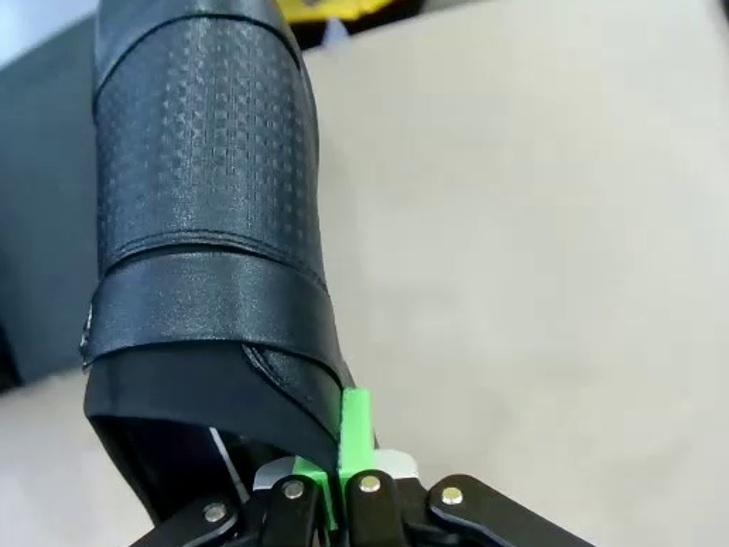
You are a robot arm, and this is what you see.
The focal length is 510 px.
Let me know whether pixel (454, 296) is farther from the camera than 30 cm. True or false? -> True.
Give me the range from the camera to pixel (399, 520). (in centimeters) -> ~9.2 cm.
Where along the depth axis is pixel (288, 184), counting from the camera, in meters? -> ~0.127 m.
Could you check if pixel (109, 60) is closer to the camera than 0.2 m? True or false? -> True.
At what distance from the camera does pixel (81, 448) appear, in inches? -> ~15.4 in.
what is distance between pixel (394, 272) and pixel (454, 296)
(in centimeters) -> ~5.1 cm.
